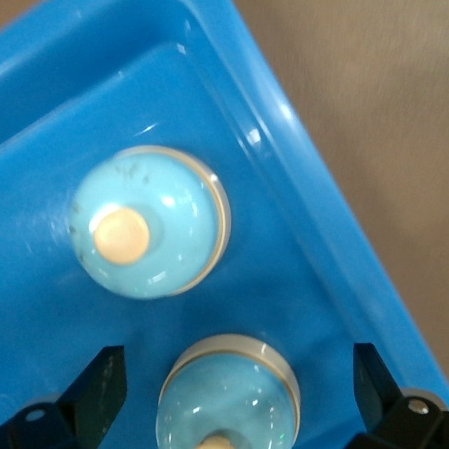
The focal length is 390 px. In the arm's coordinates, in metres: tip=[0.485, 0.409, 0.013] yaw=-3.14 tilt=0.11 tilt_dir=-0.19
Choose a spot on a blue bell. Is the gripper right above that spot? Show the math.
Blue bell: pixel (229, 394)
Going straight down, the gripper lands at: (239, 351)
Gap right in the image: about -0.001 m
Gap up in the image: about -0.009 m
Image right, in the arm's axes = (cos(yaw), sin(yaw)) = (cos(-3.14), sin(-3.14)) = (-1.000, -0.002)
Image up, in the arm's axes = (-sin(yaw), cos(yaw)) = (0.002, -1.000)
Move = gap right * image right + gap up * image up = -0.001 * (-1.000, -0.002) + (-0.009) * (0.002, -1.000) = (0.001, 0.009) m
Target = tip + move = (0.485, 0.409) + (0.001, 0.009) = (0.486, 0.418) m
Length of the move = sqrt(0.001^2 + 0.009^2) = 0.009 m
Lined up (within 0.02 m)? 0.009 < 0.02, so yes
